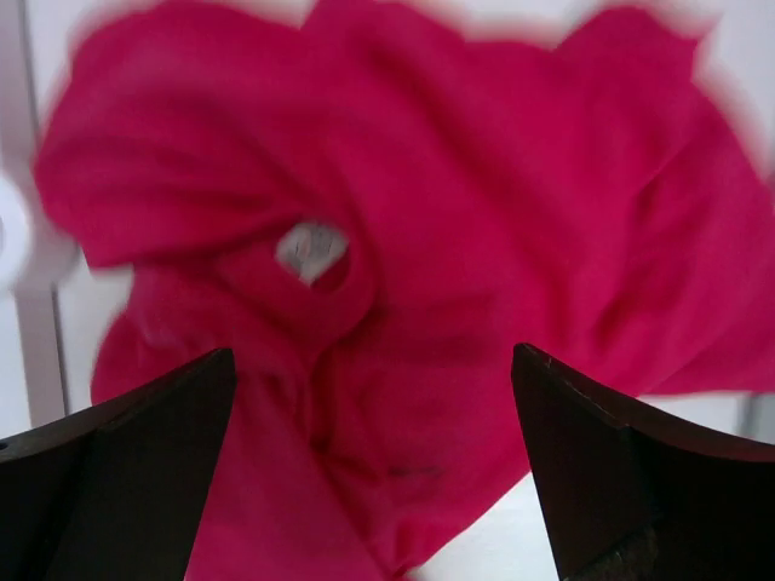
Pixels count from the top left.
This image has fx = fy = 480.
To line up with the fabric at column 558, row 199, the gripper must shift right.
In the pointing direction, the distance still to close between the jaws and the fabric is 2.5 inches.
